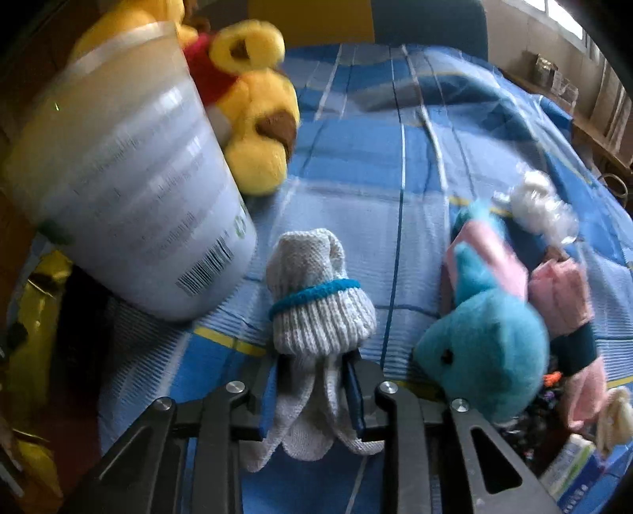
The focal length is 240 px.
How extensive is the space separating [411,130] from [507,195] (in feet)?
0.46

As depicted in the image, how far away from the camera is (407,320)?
140 millimetres

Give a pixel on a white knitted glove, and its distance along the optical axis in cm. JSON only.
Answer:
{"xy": [317, 312], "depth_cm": 9.9}

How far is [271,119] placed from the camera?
0.16 meters

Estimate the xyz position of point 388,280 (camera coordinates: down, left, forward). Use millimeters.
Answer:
(3, -52, 155)

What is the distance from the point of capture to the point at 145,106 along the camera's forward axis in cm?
6.0

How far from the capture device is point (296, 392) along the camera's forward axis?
102 millimetres

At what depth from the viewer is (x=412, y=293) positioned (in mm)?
147

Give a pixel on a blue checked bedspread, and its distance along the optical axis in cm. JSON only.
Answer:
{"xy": [380, 166], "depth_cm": 21.1}

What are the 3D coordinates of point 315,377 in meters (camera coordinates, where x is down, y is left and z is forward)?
(0.046, -0.002, 0.103)

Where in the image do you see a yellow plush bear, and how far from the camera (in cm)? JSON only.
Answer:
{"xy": [253, 115], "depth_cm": 15.9}

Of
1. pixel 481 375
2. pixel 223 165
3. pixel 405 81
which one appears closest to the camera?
pixel 481 375

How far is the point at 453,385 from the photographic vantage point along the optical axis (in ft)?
0.29

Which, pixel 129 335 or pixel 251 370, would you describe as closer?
pixel 251 370

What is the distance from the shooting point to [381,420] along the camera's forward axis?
0.219 ft

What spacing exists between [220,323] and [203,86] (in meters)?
0.18

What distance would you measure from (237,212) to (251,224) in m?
0.03

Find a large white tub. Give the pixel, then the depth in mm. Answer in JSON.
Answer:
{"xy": [127, 190], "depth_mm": 75}

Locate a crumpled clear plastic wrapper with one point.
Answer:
(542, 206)

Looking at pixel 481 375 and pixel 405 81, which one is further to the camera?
pixel 405 81

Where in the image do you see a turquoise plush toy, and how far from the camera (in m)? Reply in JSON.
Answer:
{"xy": [487, 340], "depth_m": 0.070}

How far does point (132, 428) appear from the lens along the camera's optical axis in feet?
0.16

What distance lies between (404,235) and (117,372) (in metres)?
0.25
